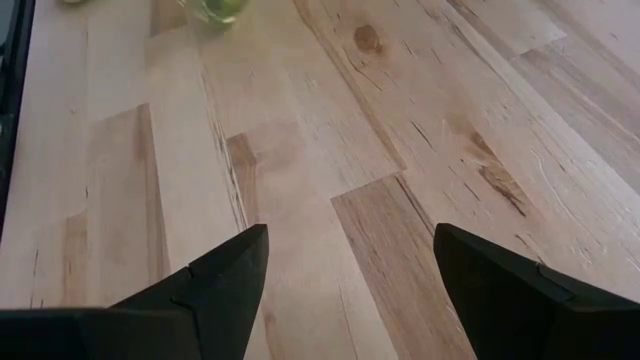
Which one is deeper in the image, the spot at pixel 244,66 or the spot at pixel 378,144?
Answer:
spot at pixel 244,66
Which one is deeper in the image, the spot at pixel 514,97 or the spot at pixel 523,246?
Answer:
spot at pixel 514,97
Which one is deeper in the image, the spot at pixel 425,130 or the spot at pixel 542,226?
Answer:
spot at pixel 425,130
